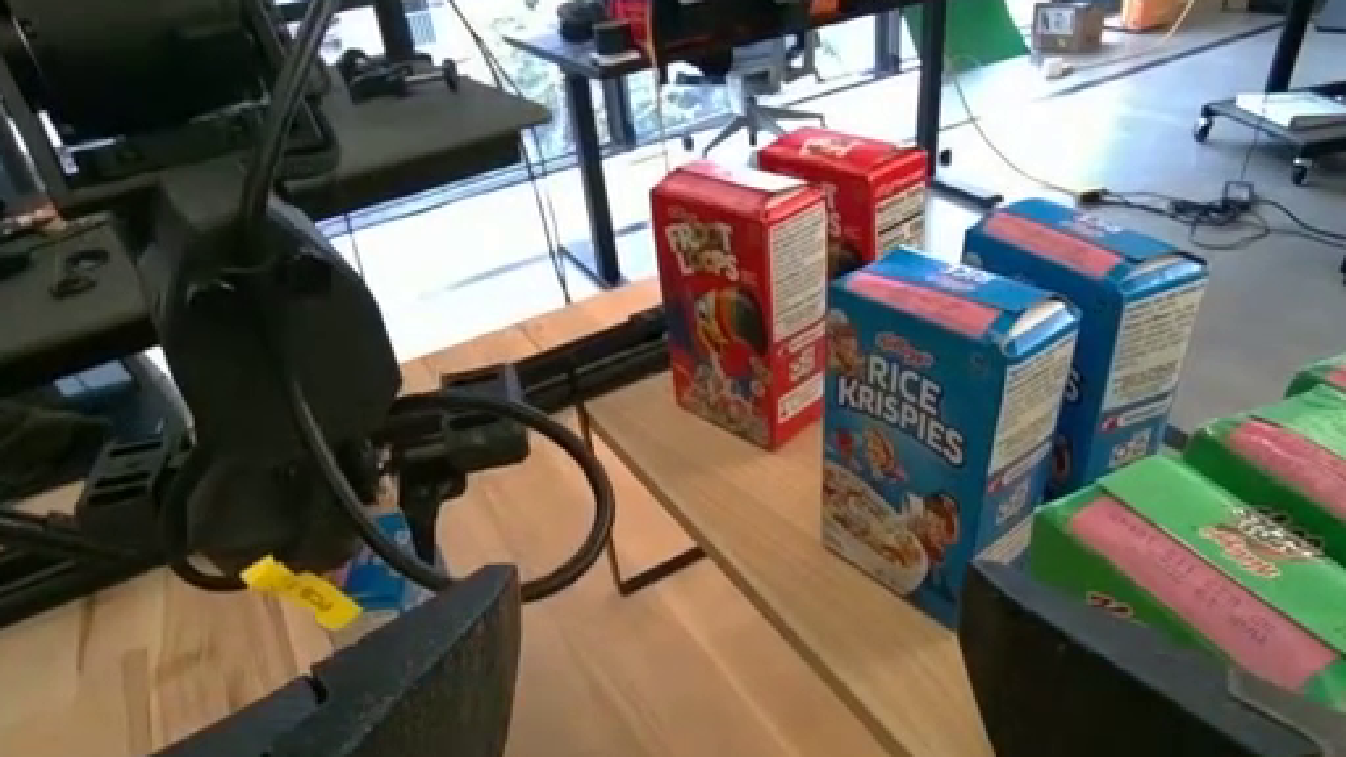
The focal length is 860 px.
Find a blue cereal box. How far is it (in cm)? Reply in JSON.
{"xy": [952, 340], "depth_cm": 26.4}
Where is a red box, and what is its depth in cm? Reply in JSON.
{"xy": [866, 172], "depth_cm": 38.6}
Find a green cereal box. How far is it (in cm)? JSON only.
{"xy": [1315, 458], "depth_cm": 19.3}
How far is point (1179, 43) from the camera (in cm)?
453.1
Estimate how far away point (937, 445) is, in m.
0.286
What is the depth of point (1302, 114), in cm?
309.7
